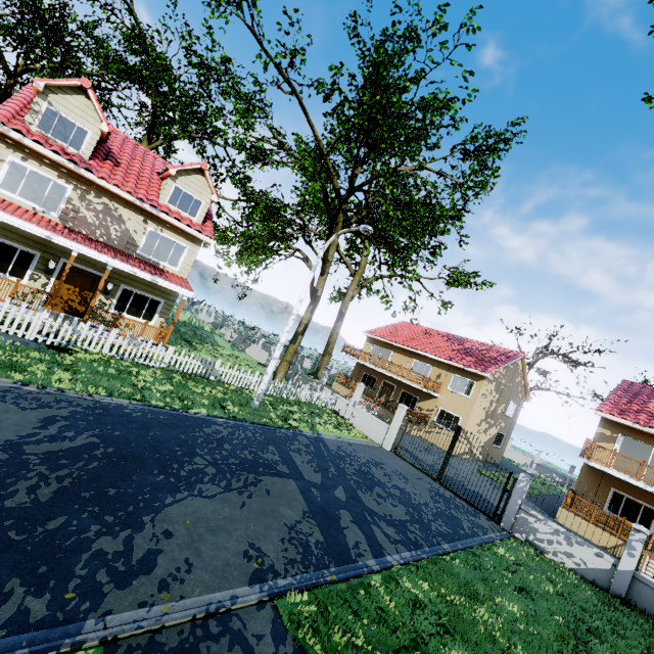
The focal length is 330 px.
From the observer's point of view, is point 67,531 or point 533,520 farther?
point 533,520

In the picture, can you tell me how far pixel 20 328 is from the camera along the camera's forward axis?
10.9 m

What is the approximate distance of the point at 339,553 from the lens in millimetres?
6879

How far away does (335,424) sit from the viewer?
710 inches

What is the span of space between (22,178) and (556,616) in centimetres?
2181

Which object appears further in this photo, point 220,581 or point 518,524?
point 518,524

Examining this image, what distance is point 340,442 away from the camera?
15.1 meters

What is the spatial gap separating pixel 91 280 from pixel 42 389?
798cm

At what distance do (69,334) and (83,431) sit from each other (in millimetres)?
6259

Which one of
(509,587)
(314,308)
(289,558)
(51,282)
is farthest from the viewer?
(314,308)

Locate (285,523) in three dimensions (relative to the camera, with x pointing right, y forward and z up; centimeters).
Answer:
(-90, 707, -426)

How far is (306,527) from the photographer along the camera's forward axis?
7.25 metres

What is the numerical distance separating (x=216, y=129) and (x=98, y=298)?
19.8 meters

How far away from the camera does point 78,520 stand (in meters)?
4.92

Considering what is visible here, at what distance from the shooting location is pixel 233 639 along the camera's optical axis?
163 inches

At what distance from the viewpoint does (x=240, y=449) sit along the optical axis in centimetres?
982

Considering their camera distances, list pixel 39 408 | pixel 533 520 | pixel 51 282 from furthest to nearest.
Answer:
pixel 51 282 → pixel 533 520 → pixel 39 408

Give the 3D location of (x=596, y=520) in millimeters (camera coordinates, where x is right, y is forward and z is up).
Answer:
(15246, 18516, -10965)

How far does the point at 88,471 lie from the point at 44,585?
248 centimetres

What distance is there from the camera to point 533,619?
707 centimetres

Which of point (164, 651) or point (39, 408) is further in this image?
point (39, 408)

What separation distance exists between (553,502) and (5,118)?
119ft

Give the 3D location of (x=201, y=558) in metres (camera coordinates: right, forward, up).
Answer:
(-1.99, 5.21, -3.69)
